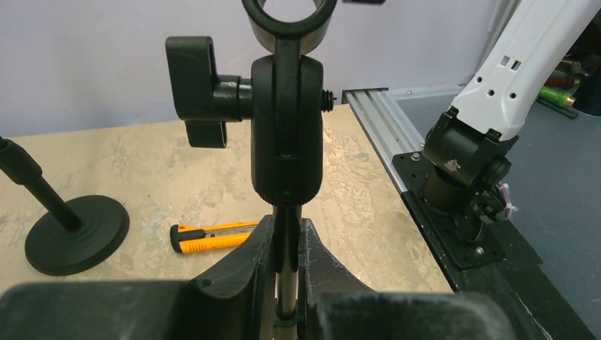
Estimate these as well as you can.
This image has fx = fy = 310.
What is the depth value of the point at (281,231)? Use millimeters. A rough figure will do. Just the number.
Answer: 107
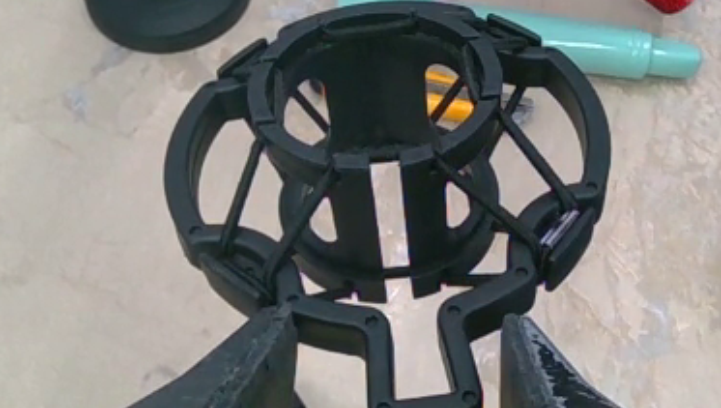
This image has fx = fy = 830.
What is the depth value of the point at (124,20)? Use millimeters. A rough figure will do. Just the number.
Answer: 550
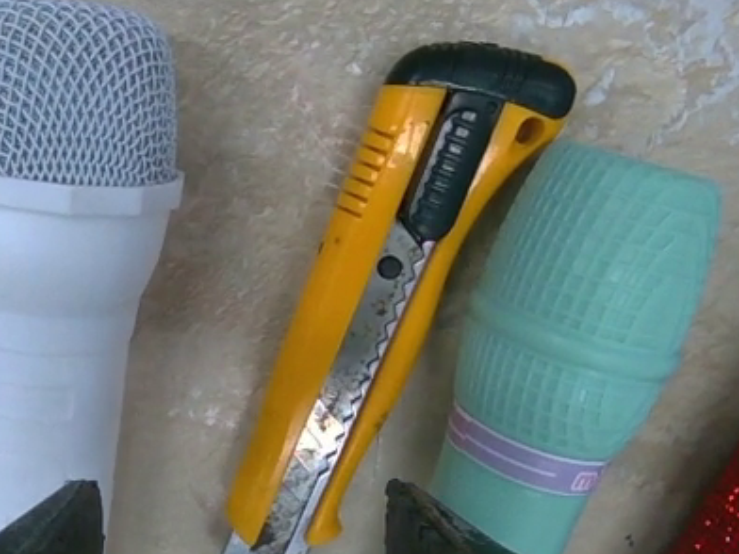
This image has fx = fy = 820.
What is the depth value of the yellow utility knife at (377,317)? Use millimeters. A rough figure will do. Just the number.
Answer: 186
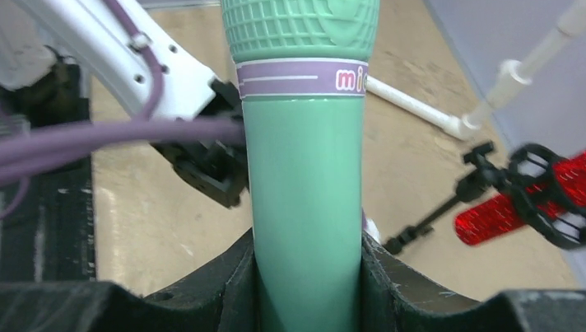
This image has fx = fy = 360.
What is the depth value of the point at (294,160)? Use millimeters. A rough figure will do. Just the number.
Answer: 91
